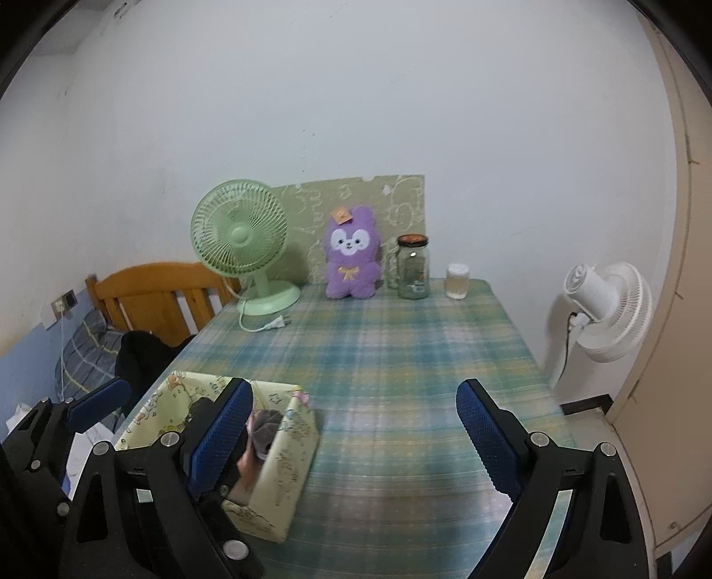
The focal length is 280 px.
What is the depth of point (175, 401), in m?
0.30
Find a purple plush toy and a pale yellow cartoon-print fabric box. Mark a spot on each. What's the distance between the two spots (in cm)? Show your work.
Purple plush toy: pixel (352, 260), depth ≈ 63.6 cm
Pale yellow cartoon-print fabric box: pixel (284, 459), depth ≈ 21.7 cm
Offset across the image ≈ 25.3 cm
Depth offset = 63.6 − 21.7 = 41.9 cm
Distance = √(offset across the image² + depth offset²) = √(25.3² + 41.9²) = 48.9 cm
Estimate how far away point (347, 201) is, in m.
0.67
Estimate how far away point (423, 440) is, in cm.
31.0
